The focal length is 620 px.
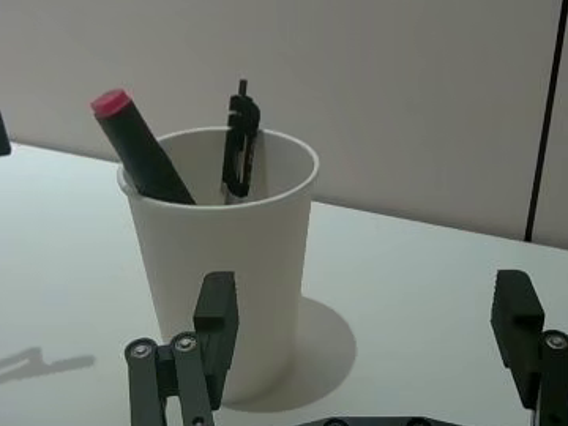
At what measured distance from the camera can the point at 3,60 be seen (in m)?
0.565

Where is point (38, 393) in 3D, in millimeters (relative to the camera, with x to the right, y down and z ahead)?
(-119, 87, 317)

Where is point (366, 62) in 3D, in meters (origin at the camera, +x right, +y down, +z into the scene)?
(0.058, -0.105, 0.424)

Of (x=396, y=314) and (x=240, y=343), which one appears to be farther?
(x=396, y=314)

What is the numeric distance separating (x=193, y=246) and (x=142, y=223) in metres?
0.024

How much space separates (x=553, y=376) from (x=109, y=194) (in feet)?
1.371

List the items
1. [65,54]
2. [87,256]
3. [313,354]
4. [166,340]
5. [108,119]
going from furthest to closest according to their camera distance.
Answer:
[65,54], [87,256], [313,354], [166,340], [108,119]

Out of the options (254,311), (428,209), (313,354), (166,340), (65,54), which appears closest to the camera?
(254,311)

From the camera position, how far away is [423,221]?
0.465 meters

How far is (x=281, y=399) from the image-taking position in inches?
12.14

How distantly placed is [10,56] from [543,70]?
450 millimetres

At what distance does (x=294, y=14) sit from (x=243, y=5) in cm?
4.0

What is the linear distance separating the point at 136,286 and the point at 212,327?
249 millimetres

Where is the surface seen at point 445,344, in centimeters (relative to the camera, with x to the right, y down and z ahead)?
(8.8, 7.1, 33.9)

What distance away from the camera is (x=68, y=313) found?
0.371m

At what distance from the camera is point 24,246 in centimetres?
43.6

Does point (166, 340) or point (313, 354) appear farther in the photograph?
point (313, 354)

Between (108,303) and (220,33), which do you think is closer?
(108,303)

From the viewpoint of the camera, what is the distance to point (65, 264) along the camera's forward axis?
416 mm

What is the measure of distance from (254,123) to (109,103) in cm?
8.9

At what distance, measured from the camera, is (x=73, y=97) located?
55.0 cm

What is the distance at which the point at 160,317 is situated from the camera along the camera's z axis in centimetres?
29.2

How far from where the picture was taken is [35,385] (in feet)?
1.053
